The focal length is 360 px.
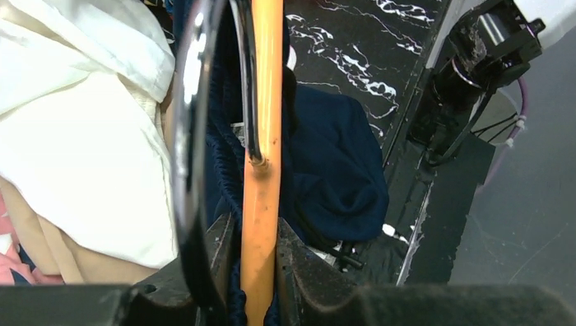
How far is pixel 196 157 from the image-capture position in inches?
2.08

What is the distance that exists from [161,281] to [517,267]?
492 mm

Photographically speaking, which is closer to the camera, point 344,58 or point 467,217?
point 467,217

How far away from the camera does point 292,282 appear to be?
0.257 ft

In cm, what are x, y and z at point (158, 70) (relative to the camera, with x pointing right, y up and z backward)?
(-16.2, 11.5, -43.4)

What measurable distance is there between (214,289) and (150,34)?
48.9 cm

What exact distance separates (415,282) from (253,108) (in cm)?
38.5

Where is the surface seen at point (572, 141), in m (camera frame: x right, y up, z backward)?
(0.397, 0.030, -0.530)

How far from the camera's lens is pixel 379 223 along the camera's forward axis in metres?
0.424

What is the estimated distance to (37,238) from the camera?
1.110 feet

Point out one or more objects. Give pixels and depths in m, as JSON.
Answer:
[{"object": "shiny chrome hook", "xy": [191, 142], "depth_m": 0.053}]

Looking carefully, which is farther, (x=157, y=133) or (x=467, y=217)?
(x=467, y=217)

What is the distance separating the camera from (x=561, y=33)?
394 mm

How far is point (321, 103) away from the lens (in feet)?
1.562

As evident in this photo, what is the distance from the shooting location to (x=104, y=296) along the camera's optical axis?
0.101 feet

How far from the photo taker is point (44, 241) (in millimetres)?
336

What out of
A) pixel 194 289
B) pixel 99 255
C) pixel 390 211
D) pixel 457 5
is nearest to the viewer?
pixel 194 289

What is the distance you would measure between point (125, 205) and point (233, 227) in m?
0.269
